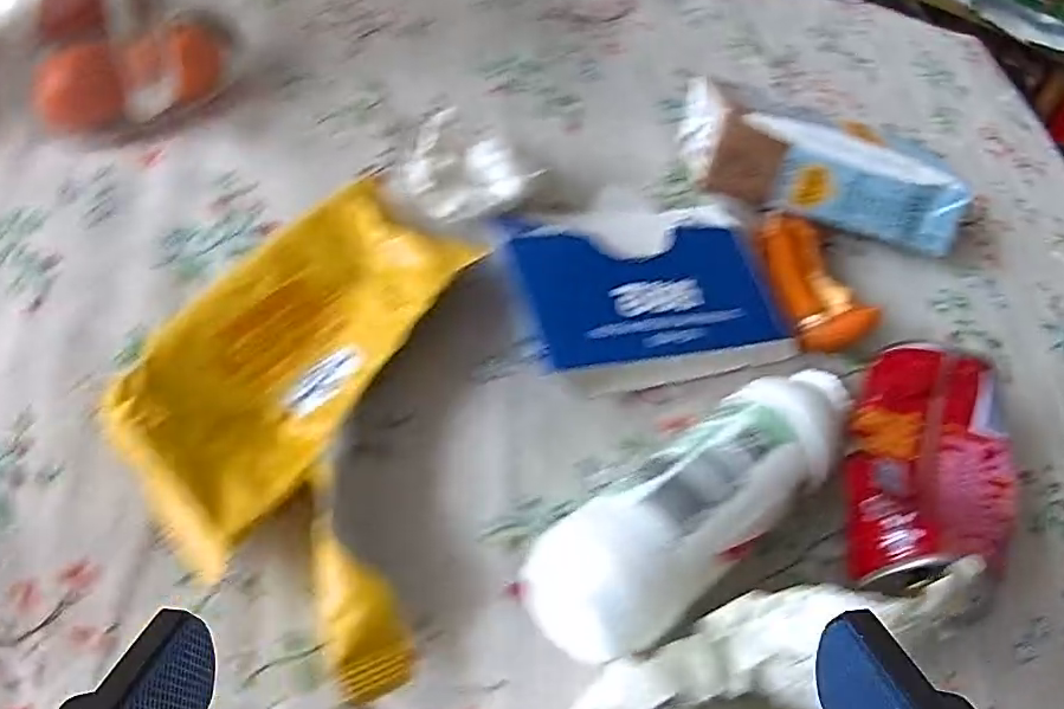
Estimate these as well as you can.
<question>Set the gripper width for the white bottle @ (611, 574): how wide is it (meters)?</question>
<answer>Looks like 0.033 meters.</answer>
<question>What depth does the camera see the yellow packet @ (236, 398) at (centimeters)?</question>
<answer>Maybe 19.1 centimeters.</answer>
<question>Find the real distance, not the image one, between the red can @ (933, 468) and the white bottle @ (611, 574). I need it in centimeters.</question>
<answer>My estimate is 11.8 centimeters.</answer>
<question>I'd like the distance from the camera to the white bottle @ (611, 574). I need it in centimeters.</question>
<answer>Looks like 15.9 centimeters.</answer>
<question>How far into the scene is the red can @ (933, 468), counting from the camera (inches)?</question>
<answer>I'd estimate 7.9 inches.</answer>
